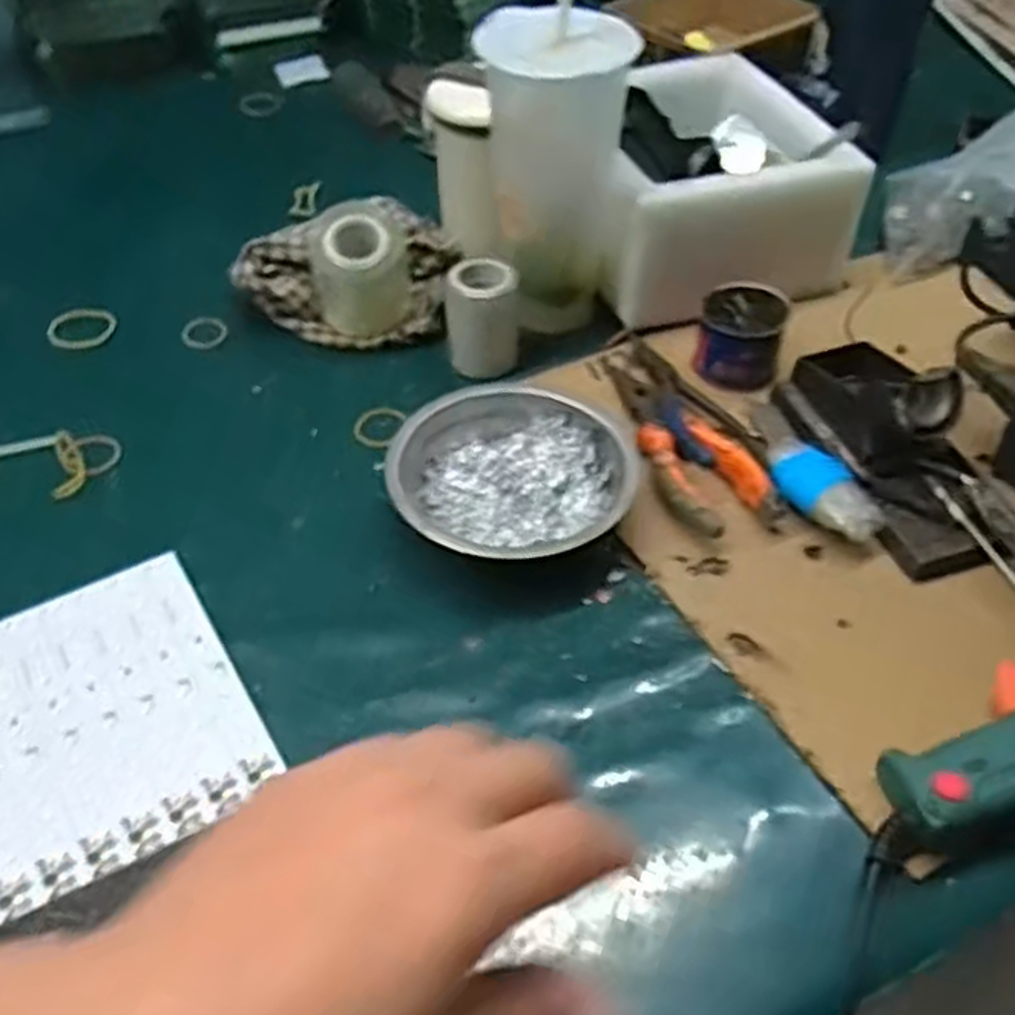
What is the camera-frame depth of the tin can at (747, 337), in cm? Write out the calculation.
Opposite edges: (751, 283), (726, 390)
True size parallel to the image plane ≈ 6.8 cm
Size in pixels = √((751 - 726)² + (390 - 283)²) = 110 px
Focal length ≈ 990 px
Depth = focal length × true size / size in pixels = 990 × 6.8 / 110 = 61.2 cm
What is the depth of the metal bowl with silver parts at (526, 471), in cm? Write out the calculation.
Opposite edges: (382, 471), (640, 471)
True size parallel to the image plane ≈ 14.0 cm
Size in pixels = 640 - 382 = 258 px
Depth = focal length × true size / size in pixels = 990 × 14.0 / 258 = 53.7 cm
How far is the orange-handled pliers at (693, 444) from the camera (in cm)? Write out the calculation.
Opposite edges: (637, 338), (722, 531)
True size parallel to the image plane ≈ 12.2 cm
Size in pixels = √((722 - 637)² + (531 - 338)²) = 211 px
Depth = focal length × true size / size in pixels = 990 × 12.2 / 211 = 57.2 cm
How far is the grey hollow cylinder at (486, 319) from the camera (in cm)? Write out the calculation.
Opposite edges: (482, 258), (481, 380)
True size parallel to the image plane ≈ 7.6 cm
Size in pixels = √((482 - 481)² + (380 - 258)²) = 122 px
Depth = focal length × true size / size in pixels = 990 × 7.6 / 122 = 61.7 cm
